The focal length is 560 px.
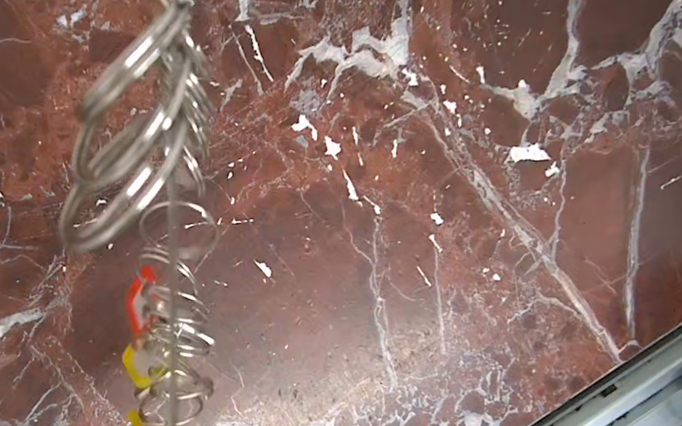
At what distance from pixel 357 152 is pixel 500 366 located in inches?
6.54

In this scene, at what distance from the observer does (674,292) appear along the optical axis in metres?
0.46

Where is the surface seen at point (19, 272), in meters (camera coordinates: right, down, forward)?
(-0.188, 0.031, 0.294)

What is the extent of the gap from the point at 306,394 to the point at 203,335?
0.255 ft

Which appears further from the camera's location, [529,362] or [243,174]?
[529,362]

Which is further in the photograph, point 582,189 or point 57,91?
point 582,189

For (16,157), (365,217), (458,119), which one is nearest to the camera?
(16,157)

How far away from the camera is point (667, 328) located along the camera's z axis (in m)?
0.46

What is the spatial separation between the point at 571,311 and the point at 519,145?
11.1 centimetres

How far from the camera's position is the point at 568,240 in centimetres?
43.4

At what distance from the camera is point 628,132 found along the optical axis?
0.45 m

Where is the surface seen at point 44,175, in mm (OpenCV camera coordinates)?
(-174, -23, 303)

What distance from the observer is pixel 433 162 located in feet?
1.31

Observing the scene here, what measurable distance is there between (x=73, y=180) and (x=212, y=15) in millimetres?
127

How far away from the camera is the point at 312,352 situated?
0.36 metres

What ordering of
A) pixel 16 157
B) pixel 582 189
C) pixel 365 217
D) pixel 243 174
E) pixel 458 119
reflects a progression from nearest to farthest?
pixel 16 157 < pixel 243 174 < pixel 365 217 < pixel 458 119 < pixel 582 189

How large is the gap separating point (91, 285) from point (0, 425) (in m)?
0.10

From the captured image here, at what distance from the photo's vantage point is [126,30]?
327 millimetres

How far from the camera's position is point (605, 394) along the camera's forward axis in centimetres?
44.1

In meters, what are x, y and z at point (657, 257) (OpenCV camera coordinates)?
(0.203, 0.032, 0.460)

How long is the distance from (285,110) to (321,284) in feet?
0.34

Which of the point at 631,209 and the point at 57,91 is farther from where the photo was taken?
the point at 631,209

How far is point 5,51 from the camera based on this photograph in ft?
0.98
